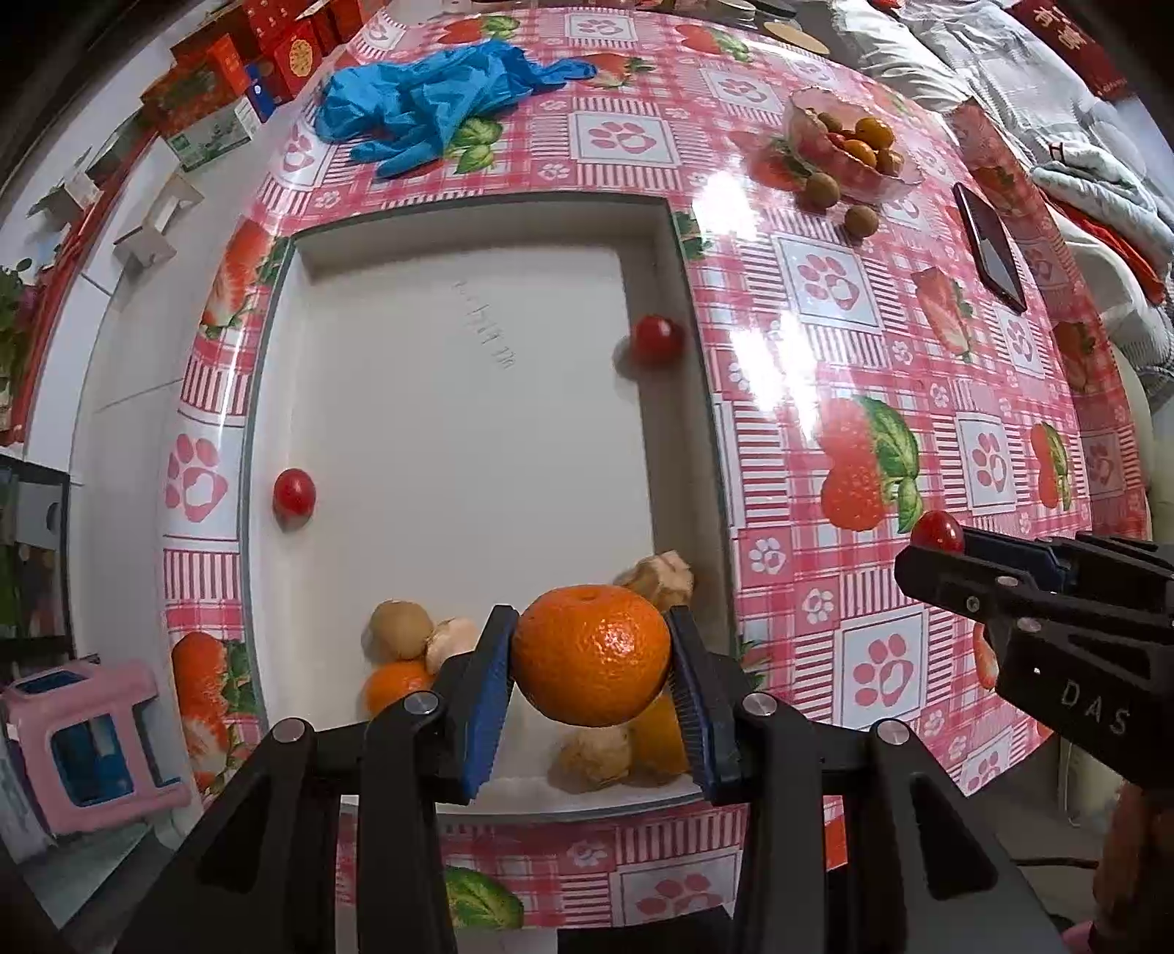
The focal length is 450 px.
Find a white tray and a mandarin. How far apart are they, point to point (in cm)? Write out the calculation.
White tray: at (470, 242), depth ≈ 21.9 cm
Mandarin: at (589, 652), depth ≈ 9.6 cm
Gap in the image plane ≈ 19.1 cm
Depth gap = 21.9 − 9.6 = 12.3 cm
Total distance = √(gap in the image plane² + depth gap²) = √(19.1² + 12.3²) = 22.7 cm
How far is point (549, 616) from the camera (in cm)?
10.3
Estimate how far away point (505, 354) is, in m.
0.213
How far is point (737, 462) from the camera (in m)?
0.219
